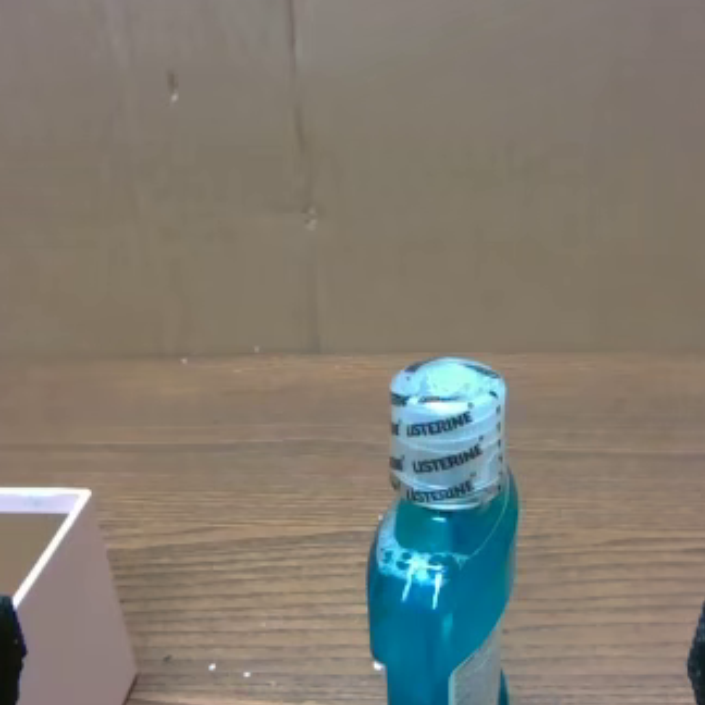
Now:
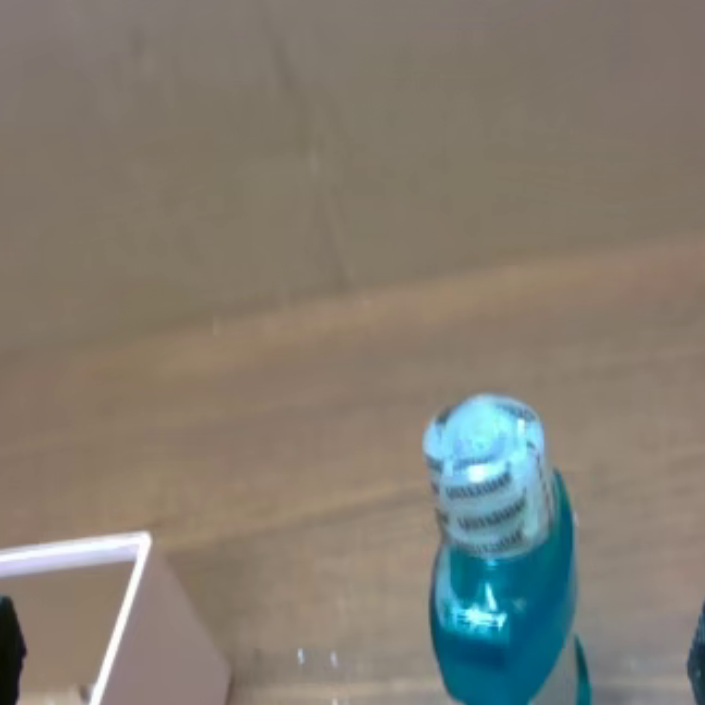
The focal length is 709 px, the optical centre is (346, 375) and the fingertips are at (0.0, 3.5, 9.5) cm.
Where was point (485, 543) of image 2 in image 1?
[434, 490]
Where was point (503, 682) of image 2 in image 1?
[430, 648]
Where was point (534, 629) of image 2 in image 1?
[468, 597]
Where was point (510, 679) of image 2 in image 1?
[437, 646]
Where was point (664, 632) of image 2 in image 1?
[588, 687]
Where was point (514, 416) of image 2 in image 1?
[481, 373]
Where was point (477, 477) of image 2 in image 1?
[439, 413]
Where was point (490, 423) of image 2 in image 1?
[458, 374]
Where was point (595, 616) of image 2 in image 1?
[521, 666]
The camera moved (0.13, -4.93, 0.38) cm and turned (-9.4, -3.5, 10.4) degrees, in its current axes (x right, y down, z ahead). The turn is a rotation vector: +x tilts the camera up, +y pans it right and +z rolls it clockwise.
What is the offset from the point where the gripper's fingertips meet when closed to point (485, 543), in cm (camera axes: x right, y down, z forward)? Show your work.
Same point in image 1: (434, 490)
Lens distortion: small
With the camera's turn undone = (434, 490) rotated by (9.4, 3.5, -10.4) degrees = (486, 352)
Shift in y = 352 - 543 = -191 px
Pixels from centre = 352 - 375 = -23 px
Depth = (focal length × move down - pixels from centre × move ahead) / shift = (709 × (-4.93) - (-23) × 0.38) / (-191) = (-3495.37 - (-8.74)) / (-191) = -3486.63 / (-191) = 18.3 cm
Right of the camera = (x - centre x) × depth / focal length = (485 - 346) × 18.3 / 709 = 3.6 cm
Down from the camera = (y - centre y) × depth / focal length = (543 - 375) × 18.3 / 709 = 4.3 cm
Offset = (right, down, depth) - fingertips = (3.6, 4.3, 18.3) - (0.0, 3.5, 9.5) = (3.6, 0.8, 8.8) cm
Between the fingers? no
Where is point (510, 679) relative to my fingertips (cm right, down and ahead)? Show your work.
Same point in image 1: (437, 646)
Lens distortion: small
With the camera's turn undone = (437, 646) rotated by (9.4, 3.5, -10.4) degrees = (512, 499)
Shift in y = 499 - 679 = -180 px
Pixels from centre = 499 - 375 = 124 px
Depth = (focal length × move down - pixels from centre × move ahead) / shift = (709 × (-4.93) - 124 × 0.38) / (-180) = (-3495.37 - 47.12) / (-180) = -3542.49 / (-180) = 19.7 cm
Right of the camera = (x - centre x) × depth / focal length = (510 - 346) × 19.7 / 709 = 4.6 cm
Down from the camera = (y - centre y) × depth / focal length = (679 - 375) × 19.7 / 709 = 8.4 cm
Offset = (right, down, depth) - fingertips = (4.6, 8.4, 19.7) - (0.0, 3.5, 9.5) = (4.6, 4.9, 10.2) cm
Between the fingers? no
